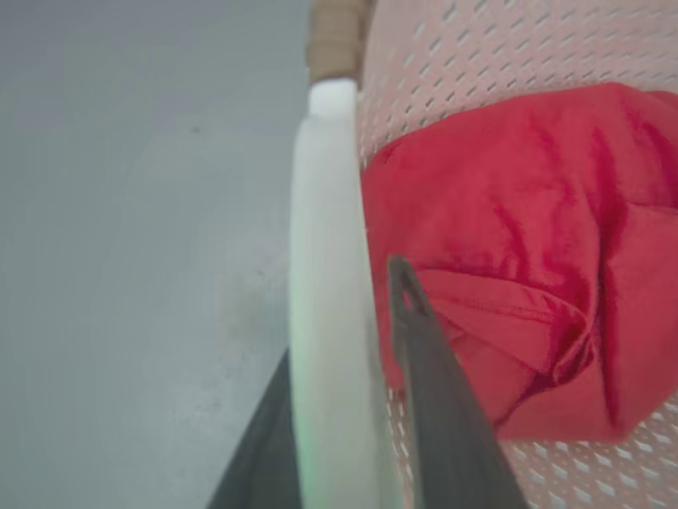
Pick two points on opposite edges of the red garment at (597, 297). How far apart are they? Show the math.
Physical size ~ 20.2 cm
Edge pixels: (567, 90), (618, 438)
Size in the image = sqrt((618 - 567)**2 + (438 - 90)**2) = 352 px
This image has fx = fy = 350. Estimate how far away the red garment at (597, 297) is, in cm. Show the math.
Depth = focal length * physical size / size in the image = 350 * 20.2 / 352 = 20.1 cm
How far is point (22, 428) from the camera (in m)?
0.198
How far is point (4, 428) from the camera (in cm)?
19.7
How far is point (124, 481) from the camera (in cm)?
19.5
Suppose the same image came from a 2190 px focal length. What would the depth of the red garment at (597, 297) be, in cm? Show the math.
Depth = focal length * physical size / size in the image = 2190 * 20.2 / 352 = 125.7 cm
